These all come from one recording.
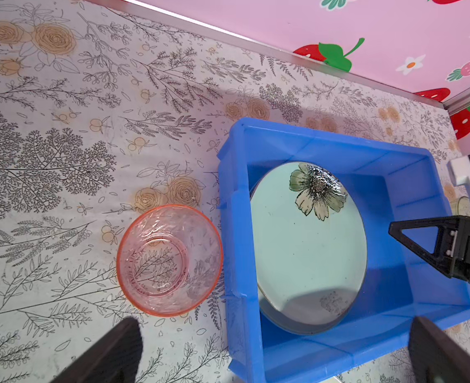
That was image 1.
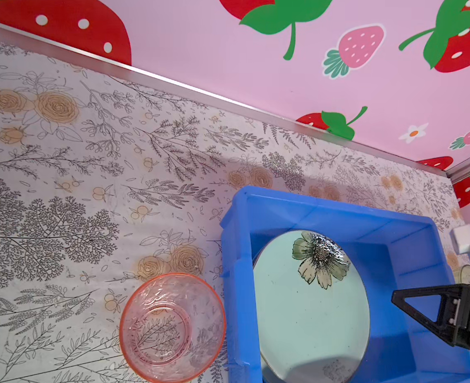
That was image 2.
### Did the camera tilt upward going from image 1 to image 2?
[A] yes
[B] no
[A]

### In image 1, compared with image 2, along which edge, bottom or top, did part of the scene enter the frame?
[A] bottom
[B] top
[A]

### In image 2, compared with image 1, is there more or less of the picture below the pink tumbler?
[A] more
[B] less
[B]

